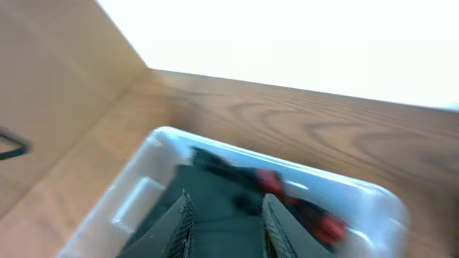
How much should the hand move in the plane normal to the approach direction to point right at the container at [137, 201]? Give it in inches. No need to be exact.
Move 6 inches to the left and 9 inches down.
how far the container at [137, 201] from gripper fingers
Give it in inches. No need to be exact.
That's about 14 inches.
